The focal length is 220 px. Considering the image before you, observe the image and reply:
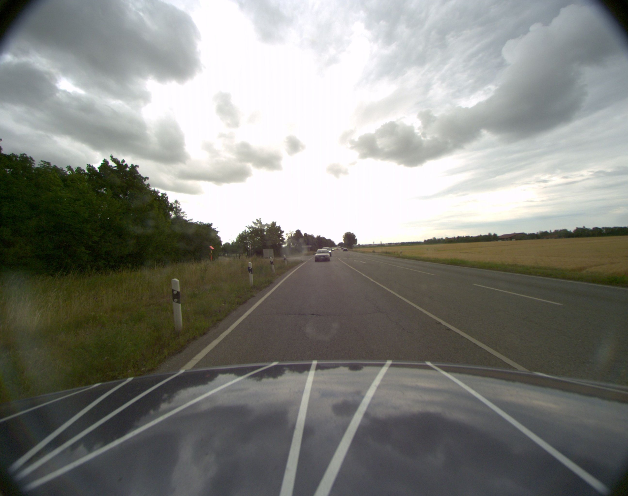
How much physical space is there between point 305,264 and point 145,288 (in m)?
14.7

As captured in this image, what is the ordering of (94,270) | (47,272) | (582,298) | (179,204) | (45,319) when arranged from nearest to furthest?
(45,319) → (582,298) → (47,272) → (94,270) → (179,204)

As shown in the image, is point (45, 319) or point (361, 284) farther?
point (361, 284)

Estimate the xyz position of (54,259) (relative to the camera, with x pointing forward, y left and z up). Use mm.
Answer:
(11210, 13272, -478)

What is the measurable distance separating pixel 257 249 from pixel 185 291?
4828 centimetres

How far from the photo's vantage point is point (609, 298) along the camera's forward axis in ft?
20.7

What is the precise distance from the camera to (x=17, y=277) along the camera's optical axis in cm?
972

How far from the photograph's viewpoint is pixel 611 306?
564 centimetres

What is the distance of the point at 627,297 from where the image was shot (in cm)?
644

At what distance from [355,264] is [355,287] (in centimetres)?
1214

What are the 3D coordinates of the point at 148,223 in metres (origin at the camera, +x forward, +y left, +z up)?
(15.91, 12.03, 1.92)

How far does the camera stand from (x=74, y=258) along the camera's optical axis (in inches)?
478

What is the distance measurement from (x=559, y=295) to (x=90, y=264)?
2230cm

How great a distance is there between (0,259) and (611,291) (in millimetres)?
23503

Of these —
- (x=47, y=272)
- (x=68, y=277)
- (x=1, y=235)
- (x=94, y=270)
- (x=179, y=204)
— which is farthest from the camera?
(x=179, y=204)

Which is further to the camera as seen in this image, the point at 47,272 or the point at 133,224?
the point at 133,224

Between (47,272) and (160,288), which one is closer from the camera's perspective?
(160,288)

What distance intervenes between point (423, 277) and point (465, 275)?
2329 mm

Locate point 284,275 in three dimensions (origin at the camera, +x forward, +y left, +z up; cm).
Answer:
(1356, 192, -155)

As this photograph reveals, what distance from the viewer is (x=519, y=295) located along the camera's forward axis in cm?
699

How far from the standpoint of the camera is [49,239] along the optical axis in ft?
35.7

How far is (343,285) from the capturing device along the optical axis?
9.46 metres

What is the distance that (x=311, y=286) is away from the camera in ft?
31.0
